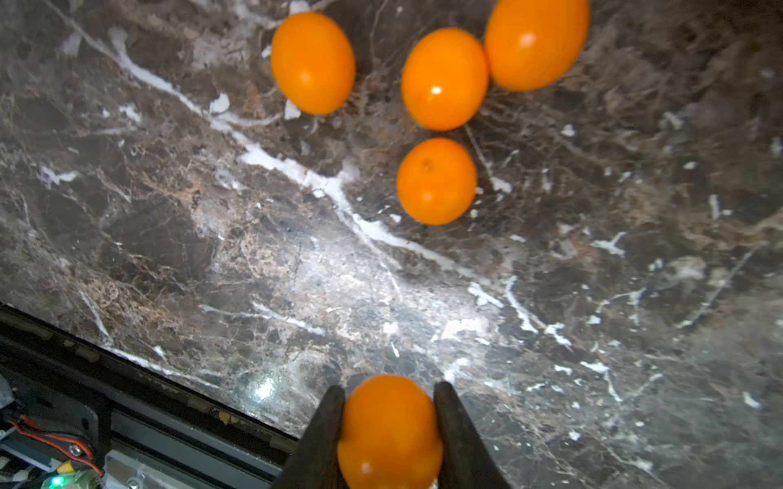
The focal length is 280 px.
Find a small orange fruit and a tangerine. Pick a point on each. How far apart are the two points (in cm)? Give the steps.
Small orange fruit: pixel (314, 62), depth ≈ 10.2 cm
Tangerine: pixel (536, 31), depth ≈ 8.9 cm
Difference across the image ≈ 7.6 cm
Depth difference = 10.2 - 8.9 = 1.3 cm
Distance = √(difference across the image² + depth difference²) = √(7.6² + 1.3²) = 7.7 cm
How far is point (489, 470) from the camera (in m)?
0.060
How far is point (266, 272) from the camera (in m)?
0.161
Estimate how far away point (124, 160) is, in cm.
15.7
